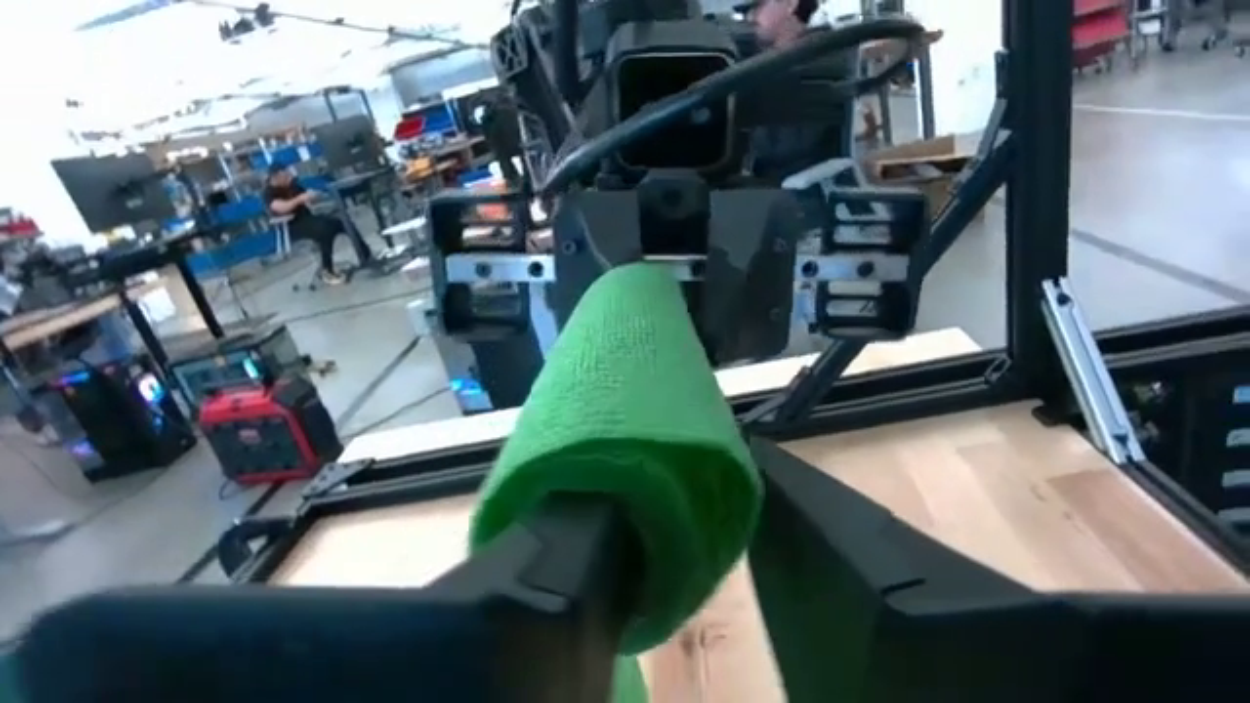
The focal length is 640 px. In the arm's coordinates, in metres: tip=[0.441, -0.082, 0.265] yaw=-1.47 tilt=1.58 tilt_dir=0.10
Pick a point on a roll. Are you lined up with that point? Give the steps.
Roll: at (625, 422)
Where the gripper would land, going straight down: (687, 466)
Offset right in the image ≈ -0.007 m
Offset up in the image ≈ -0.019 m (measured in the arm's xy plane; from this camera angle, the point appears above the landing spot)
Image right, in the arm's axes = (cos(yaw), sin(yaw)) = (cos(-1.47), sin(-1.47)) = (0.101, -0.995)
Image up, in the arm's axes = (-sin(yaw), cos(yaw)) = (0.995, 0.101)
Move = offset right × image right + offset up × image up = -0.007 × (0.101, -0.995) + (-0.019) × (0.995, 0.101) = (-0.020, 0.005) m
Goal = tip + move = (0.441, -0.082) + (-0.020, 0.005) = (0.421, -0.077) m
Length of the move = √((-0.020)² + 0.005²) = 0.021 m
Lined up (within 0.02 m)? 0.021 ≥ 0.02, so no
